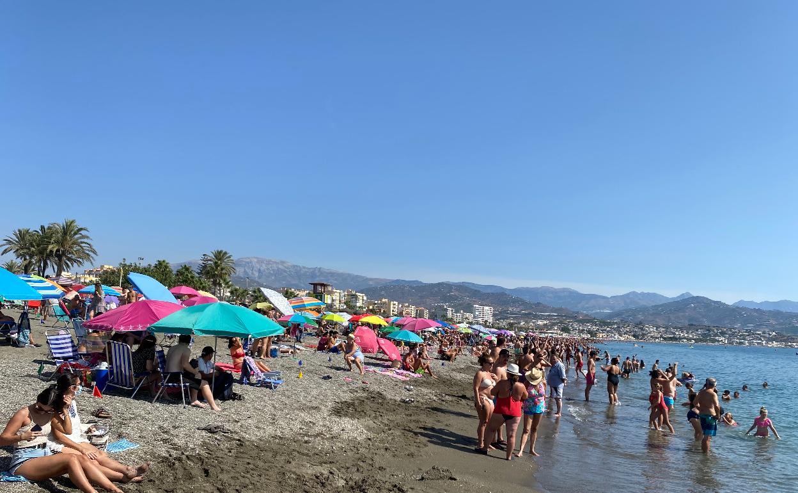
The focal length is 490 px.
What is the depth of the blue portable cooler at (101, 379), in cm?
798.0
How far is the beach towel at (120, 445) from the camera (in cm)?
555.1
